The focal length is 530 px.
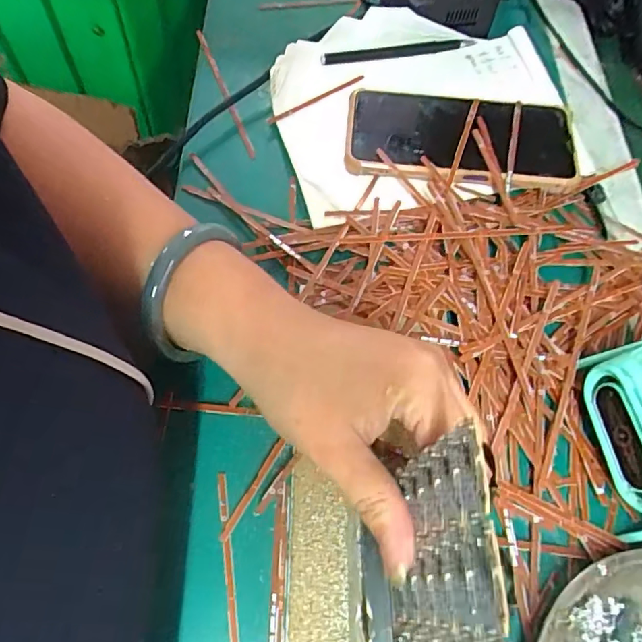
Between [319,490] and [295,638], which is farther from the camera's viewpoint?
[319,490]

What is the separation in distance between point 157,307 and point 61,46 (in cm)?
60.0

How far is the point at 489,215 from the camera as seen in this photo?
1.155 feet

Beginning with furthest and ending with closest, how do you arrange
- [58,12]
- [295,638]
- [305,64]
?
[58,12] > [305,64] > [295,638]

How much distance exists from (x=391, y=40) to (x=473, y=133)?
0.367 feet

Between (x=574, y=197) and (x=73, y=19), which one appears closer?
(x=574, y=197)

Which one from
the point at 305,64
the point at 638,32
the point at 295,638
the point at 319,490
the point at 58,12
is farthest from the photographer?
the point at 58,12

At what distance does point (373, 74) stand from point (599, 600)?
0.380m

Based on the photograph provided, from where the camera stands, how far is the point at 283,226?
356mm

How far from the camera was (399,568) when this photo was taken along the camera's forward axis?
0.205 meters

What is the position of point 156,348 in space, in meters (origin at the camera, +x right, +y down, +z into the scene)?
(-0.082, 0.014, 0.263)

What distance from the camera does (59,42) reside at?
2.202 ft

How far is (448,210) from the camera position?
0.344 metres

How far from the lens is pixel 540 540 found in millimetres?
273

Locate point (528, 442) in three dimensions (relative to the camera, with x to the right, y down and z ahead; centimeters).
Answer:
(11.4, 6.6, 29.3)

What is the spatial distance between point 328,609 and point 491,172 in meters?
0.287

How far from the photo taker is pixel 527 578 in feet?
0.872

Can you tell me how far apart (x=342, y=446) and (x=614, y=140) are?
34.8 centimetres

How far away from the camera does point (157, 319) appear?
25.7 centimetres

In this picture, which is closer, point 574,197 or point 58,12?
point 574,197

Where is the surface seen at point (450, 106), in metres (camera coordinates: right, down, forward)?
(0.096, -0.158, 0.392)

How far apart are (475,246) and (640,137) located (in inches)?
8.55

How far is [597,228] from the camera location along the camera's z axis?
14.37 inches
